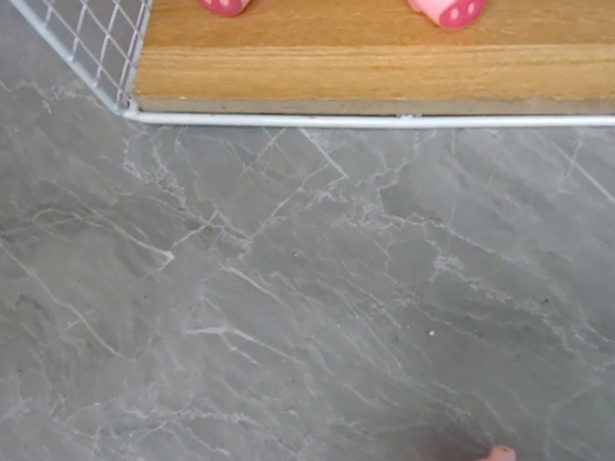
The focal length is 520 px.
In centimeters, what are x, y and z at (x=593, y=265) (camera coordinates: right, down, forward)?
(9.8, 1.1, 16.3)

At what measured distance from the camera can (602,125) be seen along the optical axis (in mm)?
179

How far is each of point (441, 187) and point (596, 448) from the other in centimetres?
9.9

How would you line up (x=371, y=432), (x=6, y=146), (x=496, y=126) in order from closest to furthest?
(x=371, y=432) < (x=496, y=126) < (x=6, y=146)

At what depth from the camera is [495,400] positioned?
157 millimetres

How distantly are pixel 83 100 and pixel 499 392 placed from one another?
0.199 metres

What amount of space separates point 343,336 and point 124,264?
86 mm

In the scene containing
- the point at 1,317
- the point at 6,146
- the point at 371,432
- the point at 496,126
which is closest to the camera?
the point at 371,432

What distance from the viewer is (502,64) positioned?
0.185m

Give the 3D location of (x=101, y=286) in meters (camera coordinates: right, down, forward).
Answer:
(-0.072, 0.020, 0.210)

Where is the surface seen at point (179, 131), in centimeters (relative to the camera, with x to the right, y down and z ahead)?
(-4.7, -3.6, 22.7)

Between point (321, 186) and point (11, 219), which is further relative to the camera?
point (11, 219)

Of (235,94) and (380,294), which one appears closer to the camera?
(380,294)

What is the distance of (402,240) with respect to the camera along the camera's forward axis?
0.608ft

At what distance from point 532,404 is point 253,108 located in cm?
14.3

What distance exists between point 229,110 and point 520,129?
111 millimetres

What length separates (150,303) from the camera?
202 millimetres

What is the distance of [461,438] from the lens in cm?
15.6

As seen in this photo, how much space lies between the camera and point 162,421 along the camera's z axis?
0.185 metres

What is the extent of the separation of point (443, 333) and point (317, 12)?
0.126 metres

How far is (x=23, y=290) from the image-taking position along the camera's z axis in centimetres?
21.8

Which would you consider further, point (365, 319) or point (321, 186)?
point (321, 186)

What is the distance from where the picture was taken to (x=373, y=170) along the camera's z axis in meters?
0.198
